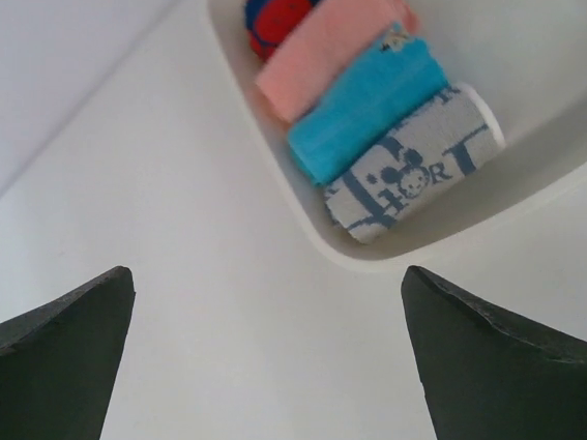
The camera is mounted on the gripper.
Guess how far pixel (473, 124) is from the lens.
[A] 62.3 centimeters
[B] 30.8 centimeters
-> [B]
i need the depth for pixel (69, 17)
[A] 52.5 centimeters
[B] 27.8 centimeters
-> [A]
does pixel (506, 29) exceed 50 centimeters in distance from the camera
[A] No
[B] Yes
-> [A]
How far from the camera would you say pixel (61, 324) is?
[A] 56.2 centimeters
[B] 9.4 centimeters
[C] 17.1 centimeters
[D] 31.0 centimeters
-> [B]
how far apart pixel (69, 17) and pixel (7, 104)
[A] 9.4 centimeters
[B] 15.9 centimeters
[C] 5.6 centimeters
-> [B]
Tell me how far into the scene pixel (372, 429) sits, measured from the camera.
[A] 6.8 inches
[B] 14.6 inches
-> [B]
